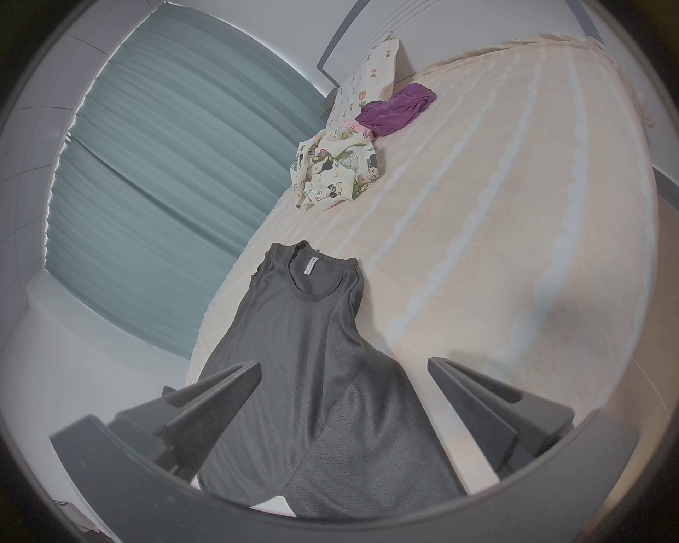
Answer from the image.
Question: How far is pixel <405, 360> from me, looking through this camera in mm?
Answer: 124 mm

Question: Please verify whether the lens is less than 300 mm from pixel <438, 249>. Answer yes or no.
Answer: Yes

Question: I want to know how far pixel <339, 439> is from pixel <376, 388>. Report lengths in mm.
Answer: 48 mm

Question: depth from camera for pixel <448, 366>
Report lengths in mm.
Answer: 74 mm

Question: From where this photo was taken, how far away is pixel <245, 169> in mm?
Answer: 1298 mm

